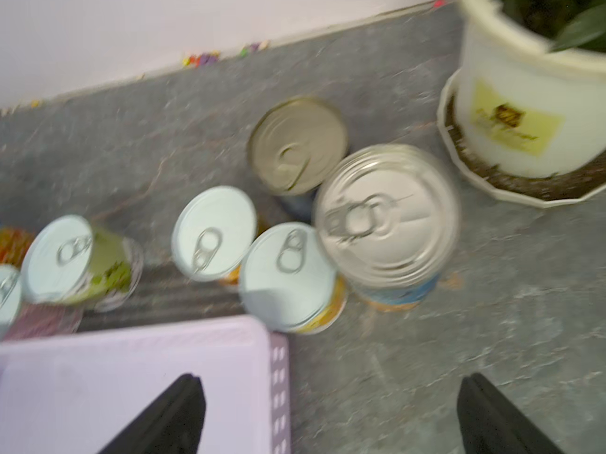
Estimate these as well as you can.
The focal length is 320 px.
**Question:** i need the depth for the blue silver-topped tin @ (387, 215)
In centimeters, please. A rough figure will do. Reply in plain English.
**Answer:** The blue silver-topped tin @ (387, 215) has a depth from the camera of 18 centimeters.

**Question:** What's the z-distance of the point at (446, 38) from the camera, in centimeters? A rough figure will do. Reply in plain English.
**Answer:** Looking through the camera, the point at (446, 38) is about 34 centimeters away.

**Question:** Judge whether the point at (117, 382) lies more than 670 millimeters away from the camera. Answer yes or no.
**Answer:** no

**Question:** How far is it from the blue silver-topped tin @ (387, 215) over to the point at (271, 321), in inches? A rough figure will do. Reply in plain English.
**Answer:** A straight line from the blue silver-topped tin @ (387, 215) to the point at (271, 321) would be 4 inches long.

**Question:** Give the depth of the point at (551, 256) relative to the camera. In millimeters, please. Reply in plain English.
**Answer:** Seen from the camera, the point at (551, 256) lies at a depth of 243 millimeters.

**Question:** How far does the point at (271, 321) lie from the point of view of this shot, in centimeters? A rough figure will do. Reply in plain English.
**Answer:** From the lens, the point at (271, 321) is about 23 centimeters away.

